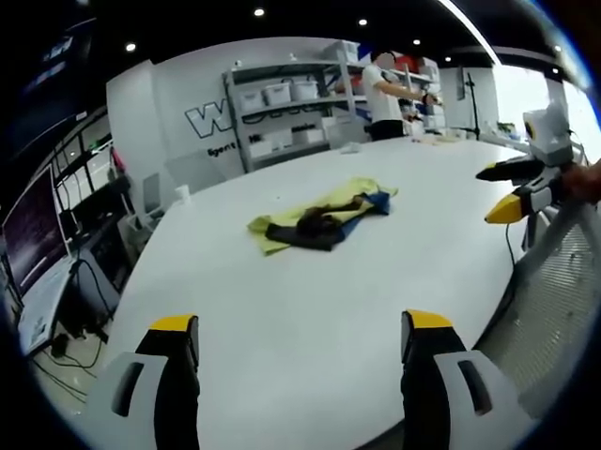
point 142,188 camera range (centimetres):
184
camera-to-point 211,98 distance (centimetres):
206
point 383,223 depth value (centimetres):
37
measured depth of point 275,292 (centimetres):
27
